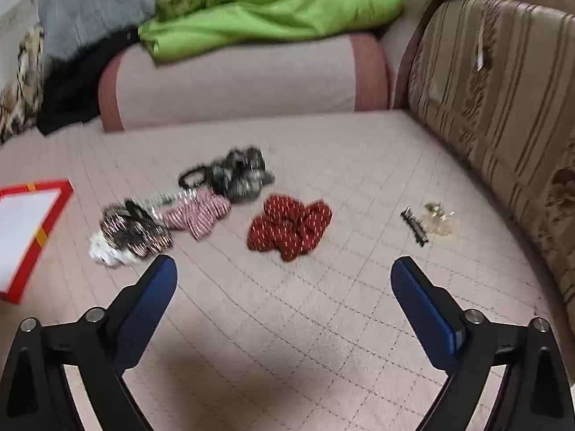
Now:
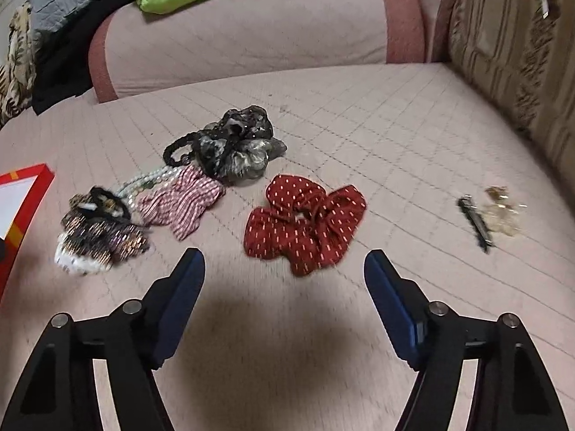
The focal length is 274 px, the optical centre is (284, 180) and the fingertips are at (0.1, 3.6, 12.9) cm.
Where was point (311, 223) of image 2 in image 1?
[295, 225]
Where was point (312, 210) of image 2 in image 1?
[295, 217]
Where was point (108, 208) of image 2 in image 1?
[141, 216]
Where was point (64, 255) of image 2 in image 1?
[104, 249]
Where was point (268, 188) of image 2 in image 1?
[265, 203]
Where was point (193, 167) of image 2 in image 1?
[206, 189]
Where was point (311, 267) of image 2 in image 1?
[296, 253]
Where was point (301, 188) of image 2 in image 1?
[287, 203]
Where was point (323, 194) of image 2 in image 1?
[302, 207]
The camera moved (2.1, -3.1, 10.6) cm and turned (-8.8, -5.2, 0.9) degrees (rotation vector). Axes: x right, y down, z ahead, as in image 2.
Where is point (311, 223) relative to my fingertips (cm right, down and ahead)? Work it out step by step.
In image 1: (295, 225)
Lens distortion: small
With the camera's turn undone = (295, 225) rotated by (8.8, 5.2, -0.9) degrees = (320, 182)
Disparity in y = 182 - 223 = -41 px
Pixels from centre = 182 - 180 = 2 px
Depth = (focal length * move down - pixels from centre * move ahead) / disparity = (274 * (-3.1) - 2 * 10.6) / (-41) = (-849.4 - 21.2) / (-41) = -870.6 / (-41) = 21.2 cm
Right of the camera = (x - centre x) * depth / focal length = (311 - 284) * 21.2 / 274 = 2.1 cm
Down from the camera = (y - centre y) * depth / focal length = (223 - 180) * 21.2 / 274 = 3.3 cm
Offset = (right, down, depth) - fingertips = (2.1, 3.3, 21.2) - (0.1, 3.6, 12.9) = (2.0, -0.3, 8.3) cm
Between the fingers? no
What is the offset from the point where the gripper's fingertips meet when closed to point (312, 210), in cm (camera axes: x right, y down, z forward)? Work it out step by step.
In image 1: (295, 217)
Lens distortion: small
With the camera's turn undone = (295, 217) rotated by (8.8, 5.2, -0.9) degrees = (320, 174)
Disparity in y = 174 - 210 = -36 px
Pixels from centre = 174 - 180 = -6 px
Depth = (focal length * move down - pixels from centre * move ahead) / disparity = (274 * (-3.1) - (-6) * 10.6) / (-36) = (-849.4 - (-63.6)) / (-36) = -785.8 / (-36) = 21.8 cm
Right of the camera = (x - centre x) * depth / focal length = (312 - 284) * 21.8 / 274 = 2.2 cm
Down from the camera = (y - centre y) * depth / focal length = (210 - 180) * 21.8 / 274 = 2.4 cm
Offset = (right, down, depth) - fingertips = (2.2, 2.4, 21.8) - (0.1, 3.6, 12.9) = (2.1, -1.2, 8.9) cm
Between the fingers? no
